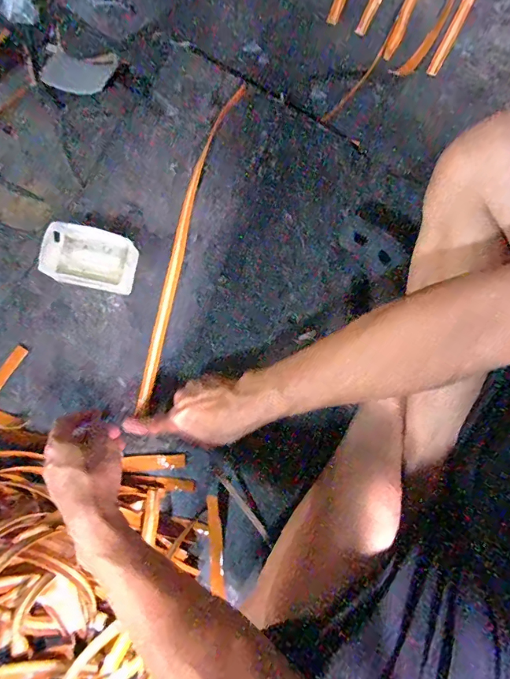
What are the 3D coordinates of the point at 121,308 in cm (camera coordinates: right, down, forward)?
(-17.2, -4.0, 52.1)

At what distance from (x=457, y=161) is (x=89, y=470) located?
44.4cm

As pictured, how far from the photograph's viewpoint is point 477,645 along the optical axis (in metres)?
0.310

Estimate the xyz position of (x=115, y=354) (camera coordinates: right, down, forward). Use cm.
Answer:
(-17.7, 1.9, 51.4)

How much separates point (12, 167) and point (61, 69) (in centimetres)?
16.7

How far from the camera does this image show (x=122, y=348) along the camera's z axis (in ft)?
1.694

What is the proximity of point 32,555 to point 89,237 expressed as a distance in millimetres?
350

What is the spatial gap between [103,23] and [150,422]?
1.851 feet

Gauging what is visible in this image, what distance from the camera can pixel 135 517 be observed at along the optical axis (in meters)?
0.469

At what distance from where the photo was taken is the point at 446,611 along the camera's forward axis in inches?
13.14

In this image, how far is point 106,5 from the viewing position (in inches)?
22.29

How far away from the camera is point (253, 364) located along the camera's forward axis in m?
0.517

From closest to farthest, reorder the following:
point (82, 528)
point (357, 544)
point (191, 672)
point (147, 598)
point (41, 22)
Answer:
point (191, 672) < point (147, 598) < point (82, 528) < point (357, 544) < point (41, 22)

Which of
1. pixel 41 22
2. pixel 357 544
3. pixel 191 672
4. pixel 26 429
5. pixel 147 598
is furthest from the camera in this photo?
pixel 41 22

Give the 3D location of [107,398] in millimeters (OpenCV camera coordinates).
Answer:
(-184, 74, 503)

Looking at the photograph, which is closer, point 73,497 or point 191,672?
point 191,672

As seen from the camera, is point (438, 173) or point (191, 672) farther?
point (438, 173)

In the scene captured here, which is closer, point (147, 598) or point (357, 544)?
point (147, 598)

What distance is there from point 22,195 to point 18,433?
31.5 centimetres

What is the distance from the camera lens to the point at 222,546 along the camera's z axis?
48.6 cm

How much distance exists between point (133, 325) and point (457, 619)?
447 mm

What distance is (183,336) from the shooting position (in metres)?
0.518

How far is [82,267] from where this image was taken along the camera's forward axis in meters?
0.506
